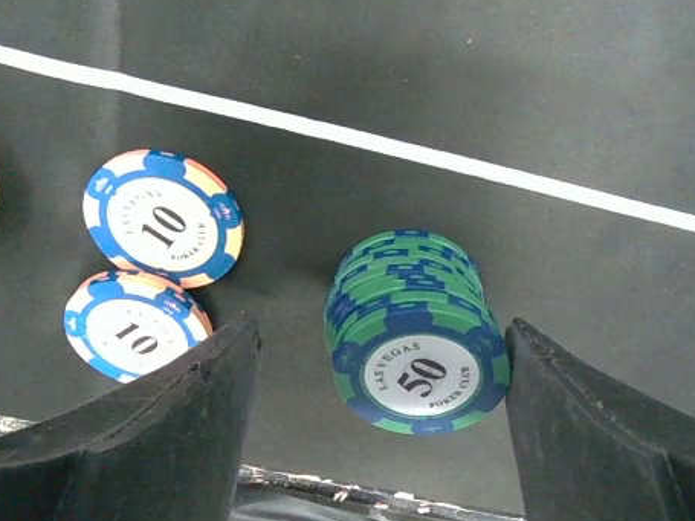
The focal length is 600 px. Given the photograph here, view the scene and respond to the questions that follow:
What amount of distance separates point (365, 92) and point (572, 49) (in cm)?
4.5

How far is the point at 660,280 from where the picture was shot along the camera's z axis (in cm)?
15.3

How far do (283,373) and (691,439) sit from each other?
129 mm

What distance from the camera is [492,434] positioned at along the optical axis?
0.19 m

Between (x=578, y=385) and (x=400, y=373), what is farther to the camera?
(x=400, y=373)

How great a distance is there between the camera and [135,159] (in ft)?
0.47

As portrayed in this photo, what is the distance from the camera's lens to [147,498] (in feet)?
0.28

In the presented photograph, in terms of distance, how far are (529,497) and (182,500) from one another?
0.07 m

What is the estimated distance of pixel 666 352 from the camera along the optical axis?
0.17 metres

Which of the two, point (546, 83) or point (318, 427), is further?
point (318, 427)

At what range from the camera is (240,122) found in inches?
5.47

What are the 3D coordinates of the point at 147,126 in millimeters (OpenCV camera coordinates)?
(-46, -31, 141)

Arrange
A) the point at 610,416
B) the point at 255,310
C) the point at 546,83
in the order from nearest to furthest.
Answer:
the point at 610,416, the point at 546,83, the point at 255,310

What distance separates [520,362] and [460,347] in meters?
0.01

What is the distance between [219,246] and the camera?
15.6 centimetres

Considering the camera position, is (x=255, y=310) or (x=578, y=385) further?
(x=255, y=310)

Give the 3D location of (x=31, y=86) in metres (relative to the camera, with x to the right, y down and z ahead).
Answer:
(-0.071, -0.039, 0.139)

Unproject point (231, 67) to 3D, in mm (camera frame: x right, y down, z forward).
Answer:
(-25, -42, 132)

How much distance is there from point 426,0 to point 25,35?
87 millimetres

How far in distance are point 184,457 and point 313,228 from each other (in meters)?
0.07

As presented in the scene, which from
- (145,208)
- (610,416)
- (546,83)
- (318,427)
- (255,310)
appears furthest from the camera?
(318,427)

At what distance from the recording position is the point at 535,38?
12.1 cm

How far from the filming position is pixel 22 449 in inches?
2.87
